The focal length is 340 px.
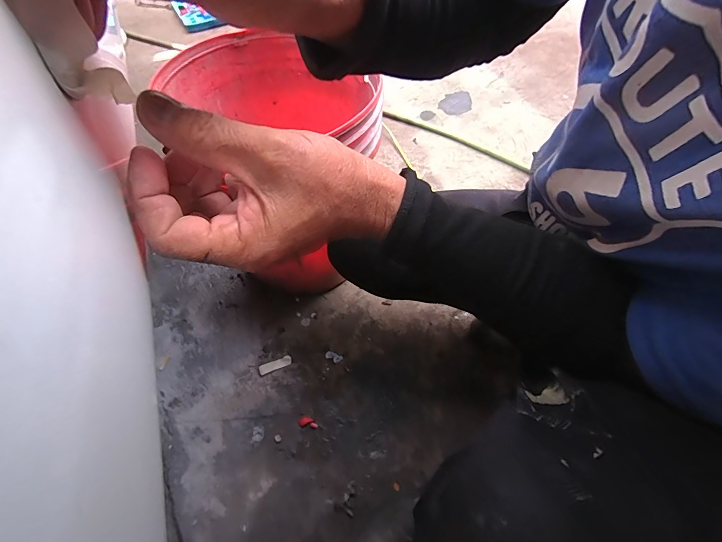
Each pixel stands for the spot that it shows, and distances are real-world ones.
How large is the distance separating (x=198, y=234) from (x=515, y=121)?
3.517 feet

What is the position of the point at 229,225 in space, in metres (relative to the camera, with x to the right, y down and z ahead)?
(-0.062, -0.021, 0.162)

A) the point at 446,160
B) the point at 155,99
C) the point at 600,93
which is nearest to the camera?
the point at 155,99

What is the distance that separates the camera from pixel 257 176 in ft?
0.529

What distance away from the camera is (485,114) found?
101.7 cm

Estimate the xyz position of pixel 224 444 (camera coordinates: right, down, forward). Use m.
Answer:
(-0.224, 0.285, 0.564)

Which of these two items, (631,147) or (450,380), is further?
(450,380)

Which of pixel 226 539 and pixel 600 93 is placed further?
pixel 226 539

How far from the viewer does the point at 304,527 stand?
51.0 cm

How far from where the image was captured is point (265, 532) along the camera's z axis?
20.02 inches

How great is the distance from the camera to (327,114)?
1.287 ft

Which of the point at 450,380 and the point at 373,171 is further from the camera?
the point at 450,380

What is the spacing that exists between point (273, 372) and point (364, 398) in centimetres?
17.1

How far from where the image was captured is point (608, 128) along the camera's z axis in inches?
6.90

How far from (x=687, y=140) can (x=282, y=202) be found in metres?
0.177

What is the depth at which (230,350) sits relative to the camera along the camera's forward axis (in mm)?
642

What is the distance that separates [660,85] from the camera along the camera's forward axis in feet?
0.485

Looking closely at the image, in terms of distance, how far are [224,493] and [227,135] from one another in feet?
1.872

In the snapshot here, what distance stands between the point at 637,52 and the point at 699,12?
25 millimetres

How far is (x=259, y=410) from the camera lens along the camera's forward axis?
59.1cm

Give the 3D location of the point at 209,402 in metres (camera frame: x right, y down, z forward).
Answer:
(-0.261, 0.226, 0.593)

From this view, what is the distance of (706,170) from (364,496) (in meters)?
0.554

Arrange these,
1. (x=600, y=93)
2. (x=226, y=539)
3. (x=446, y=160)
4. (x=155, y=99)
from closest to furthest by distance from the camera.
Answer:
(x=155, y=99) → (x=600, y=93) → (x=226, y=539) → (x=446, y=160)
